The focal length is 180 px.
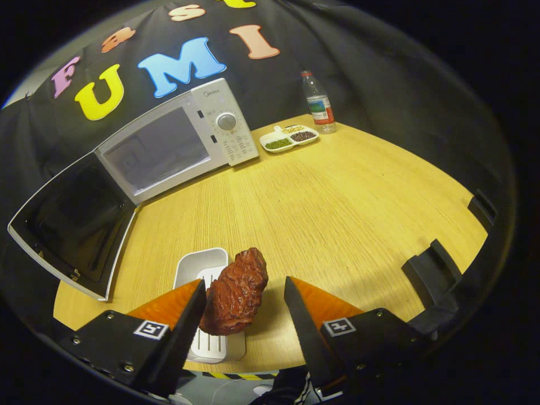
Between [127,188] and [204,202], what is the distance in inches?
10.68

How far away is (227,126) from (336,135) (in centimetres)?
28.3

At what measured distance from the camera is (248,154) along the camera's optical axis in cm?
42.2

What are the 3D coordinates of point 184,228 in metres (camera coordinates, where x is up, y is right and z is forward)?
(-0.056, -0.162, 0.322)

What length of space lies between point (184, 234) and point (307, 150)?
1.115ft

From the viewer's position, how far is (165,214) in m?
0.38

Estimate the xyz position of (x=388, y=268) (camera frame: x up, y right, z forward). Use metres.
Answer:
(-0.082, 0.138, 0.164)

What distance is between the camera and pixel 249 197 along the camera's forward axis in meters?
0.34

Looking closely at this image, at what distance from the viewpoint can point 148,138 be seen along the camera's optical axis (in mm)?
349

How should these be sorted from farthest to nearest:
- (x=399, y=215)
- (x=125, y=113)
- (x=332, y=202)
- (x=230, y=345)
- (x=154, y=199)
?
(x=125, y=113) → (x=154, y=199) → (x=332, y=202) → (x=399, y=215) → (x=230, y=345)

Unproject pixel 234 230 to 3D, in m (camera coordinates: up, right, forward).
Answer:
(-0.051, -0.055, 0.281)

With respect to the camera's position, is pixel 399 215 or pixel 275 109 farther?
pixel 275 109

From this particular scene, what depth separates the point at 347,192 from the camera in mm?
272

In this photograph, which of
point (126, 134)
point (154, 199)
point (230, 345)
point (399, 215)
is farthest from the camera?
point (154, 199)

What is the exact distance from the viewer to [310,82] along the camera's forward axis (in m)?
0.38

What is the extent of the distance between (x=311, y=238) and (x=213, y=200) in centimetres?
22.4

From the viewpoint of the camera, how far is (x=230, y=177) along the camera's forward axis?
415 mm

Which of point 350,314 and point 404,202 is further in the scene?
point 404,202

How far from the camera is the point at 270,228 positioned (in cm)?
26.3

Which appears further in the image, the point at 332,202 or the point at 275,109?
the point at 275,109

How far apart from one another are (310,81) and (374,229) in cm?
43.5

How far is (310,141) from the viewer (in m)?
0.44

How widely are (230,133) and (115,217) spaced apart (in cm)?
36.9
